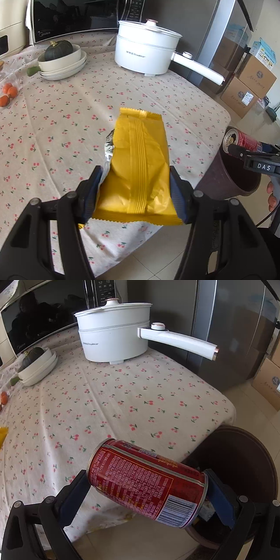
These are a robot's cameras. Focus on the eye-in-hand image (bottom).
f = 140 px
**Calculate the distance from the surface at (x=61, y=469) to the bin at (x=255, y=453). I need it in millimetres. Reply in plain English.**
About 409 millimeters, straight-line.

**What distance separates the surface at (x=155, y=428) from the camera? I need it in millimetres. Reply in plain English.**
220 millimeters or so.

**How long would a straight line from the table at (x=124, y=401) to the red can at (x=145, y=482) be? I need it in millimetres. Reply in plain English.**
Looks like 201 millimeters.

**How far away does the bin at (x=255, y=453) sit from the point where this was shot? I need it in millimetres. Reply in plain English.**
That's 229 millimeters.

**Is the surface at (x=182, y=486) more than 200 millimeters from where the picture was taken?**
No

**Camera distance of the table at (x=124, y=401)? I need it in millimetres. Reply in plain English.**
It's 265 millimeters away.

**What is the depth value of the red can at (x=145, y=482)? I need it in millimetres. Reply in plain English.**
The camera is 83 millimeters from the red can at (x=145, y=482).

